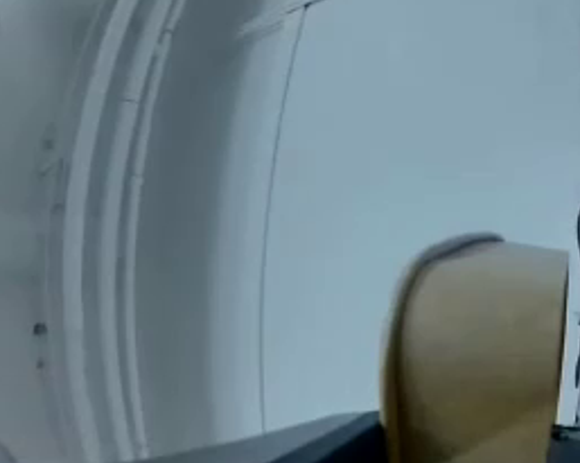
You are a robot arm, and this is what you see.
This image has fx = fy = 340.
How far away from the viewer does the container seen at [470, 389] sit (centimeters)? 7.1
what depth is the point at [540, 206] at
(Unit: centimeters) 64.8
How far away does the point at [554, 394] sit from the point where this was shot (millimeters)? 59
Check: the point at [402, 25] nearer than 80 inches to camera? Yes.
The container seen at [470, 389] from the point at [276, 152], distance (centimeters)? 149.0
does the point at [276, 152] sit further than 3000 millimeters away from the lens No.
